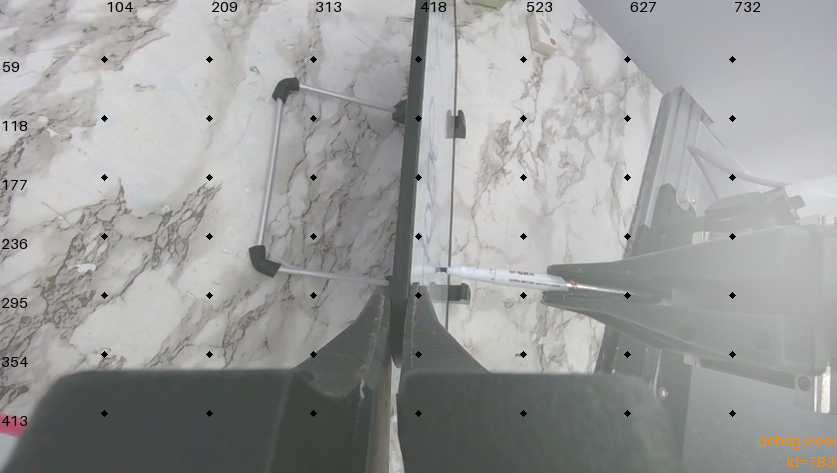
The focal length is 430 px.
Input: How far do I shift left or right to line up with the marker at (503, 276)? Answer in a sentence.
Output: It's 2.2 in to the right.
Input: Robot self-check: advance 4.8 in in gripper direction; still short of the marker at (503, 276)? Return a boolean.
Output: False
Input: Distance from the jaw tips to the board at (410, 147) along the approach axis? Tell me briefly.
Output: 1.5 in or so.
